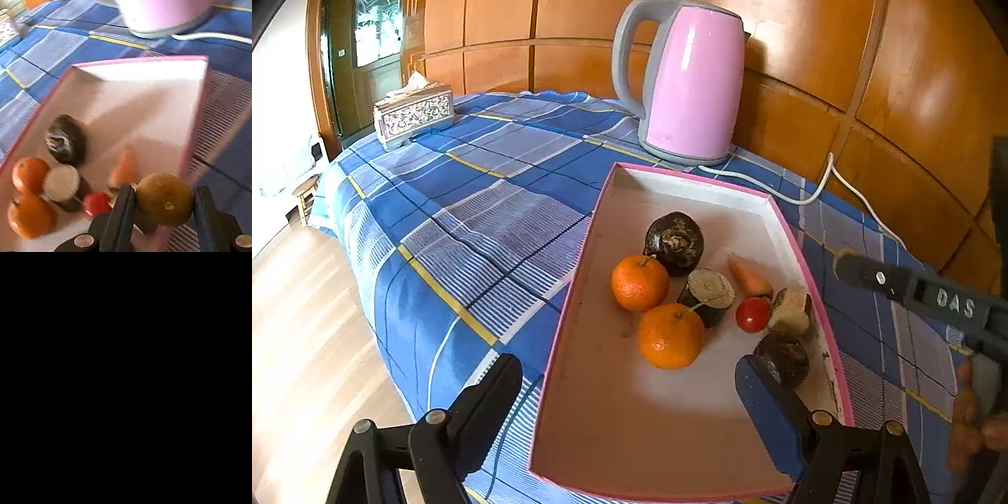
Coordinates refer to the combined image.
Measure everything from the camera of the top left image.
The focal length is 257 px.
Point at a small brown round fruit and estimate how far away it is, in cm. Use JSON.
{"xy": [165, 200], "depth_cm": 10.8}
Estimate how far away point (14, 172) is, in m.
0.213
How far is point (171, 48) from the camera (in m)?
0.342
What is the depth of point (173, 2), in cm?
33.0
